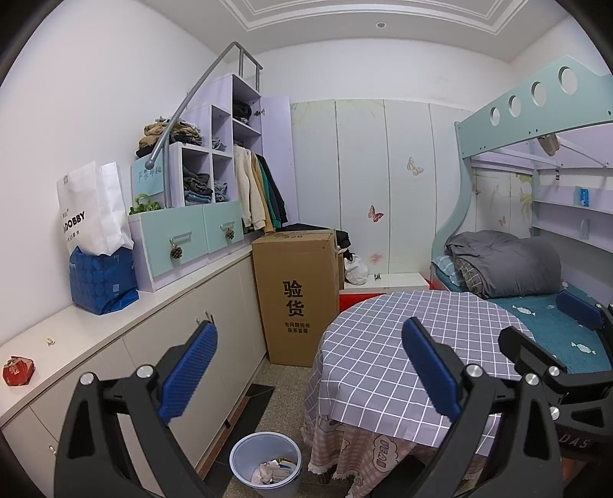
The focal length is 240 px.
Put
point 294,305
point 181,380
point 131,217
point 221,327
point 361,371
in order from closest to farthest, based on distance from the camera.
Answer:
point 181,380, point 361,371, point 131,217, point 221,327, point 294,305

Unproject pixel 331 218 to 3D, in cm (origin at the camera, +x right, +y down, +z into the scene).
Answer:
(18.5, -30.1, 186.8)

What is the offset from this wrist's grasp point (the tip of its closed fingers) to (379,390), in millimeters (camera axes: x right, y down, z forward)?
(127, 204, 229)

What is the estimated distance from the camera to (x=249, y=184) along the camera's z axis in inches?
54.01

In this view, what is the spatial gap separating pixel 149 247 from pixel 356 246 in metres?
1.515

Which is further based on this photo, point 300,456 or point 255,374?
point 255,374

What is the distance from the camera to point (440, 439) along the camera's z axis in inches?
9.07

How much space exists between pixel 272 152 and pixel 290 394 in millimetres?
1717

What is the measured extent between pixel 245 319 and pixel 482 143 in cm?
186.5

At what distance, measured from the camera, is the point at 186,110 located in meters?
1.027

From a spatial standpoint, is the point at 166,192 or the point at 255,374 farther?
the point at 255,374

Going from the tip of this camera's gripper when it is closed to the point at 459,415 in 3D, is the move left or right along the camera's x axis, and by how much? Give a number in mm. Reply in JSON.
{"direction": "right", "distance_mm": 47}

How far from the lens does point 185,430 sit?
625mm

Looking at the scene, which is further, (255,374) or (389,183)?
(389,183)

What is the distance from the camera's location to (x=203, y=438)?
0.710 m

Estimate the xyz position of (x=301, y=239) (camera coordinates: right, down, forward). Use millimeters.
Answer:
(-37, -91, 1244)

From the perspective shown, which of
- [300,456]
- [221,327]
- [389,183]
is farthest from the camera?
[389,183]

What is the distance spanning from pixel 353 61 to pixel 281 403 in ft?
8.400

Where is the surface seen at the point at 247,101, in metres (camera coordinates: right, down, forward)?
(-0.511, -1.298, 1.615)

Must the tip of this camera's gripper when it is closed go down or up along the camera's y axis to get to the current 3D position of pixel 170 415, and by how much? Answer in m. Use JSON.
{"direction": "down", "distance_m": 0.022}

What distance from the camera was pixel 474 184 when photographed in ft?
5.031

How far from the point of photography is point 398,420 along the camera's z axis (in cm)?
28.5

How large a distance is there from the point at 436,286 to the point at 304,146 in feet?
5.040

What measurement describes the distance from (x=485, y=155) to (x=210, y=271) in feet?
7.012

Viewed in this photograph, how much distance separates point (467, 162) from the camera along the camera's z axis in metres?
1.484

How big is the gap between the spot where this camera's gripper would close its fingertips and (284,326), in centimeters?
130.4

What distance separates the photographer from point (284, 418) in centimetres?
99.4
